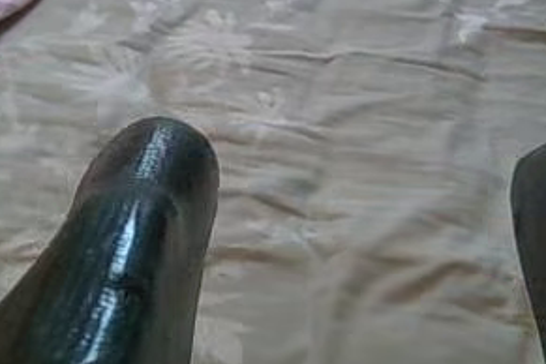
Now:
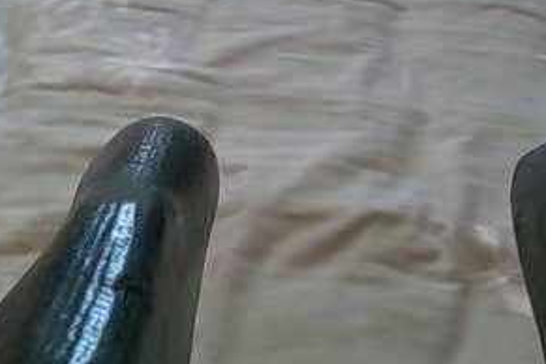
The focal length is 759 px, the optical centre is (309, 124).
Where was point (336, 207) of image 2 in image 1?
[422, 255]
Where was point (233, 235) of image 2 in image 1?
[336, 272]
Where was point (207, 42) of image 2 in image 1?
[316, 103]
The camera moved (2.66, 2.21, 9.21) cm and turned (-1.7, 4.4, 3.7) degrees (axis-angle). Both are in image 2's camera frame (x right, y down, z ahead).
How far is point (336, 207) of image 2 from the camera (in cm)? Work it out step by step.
In image 1: (422, 255)
Lens distortion: small
Without the rotation = (422, 255) rotated by (1.7, -4.4, -3.7) degrees = (370, 225)
Disparity in x = 370 - 336 = 34 px
Pixels from centre = 370 - 309 = 61 px
Depth = (focal length * move right - pixels from centre * move ahead) / disparity = (759 * 2.66 - 61 * 9.21) / 34 = (2018.94 - 561.81) / 34 = 1457.13 / 34 = 42.9 cm
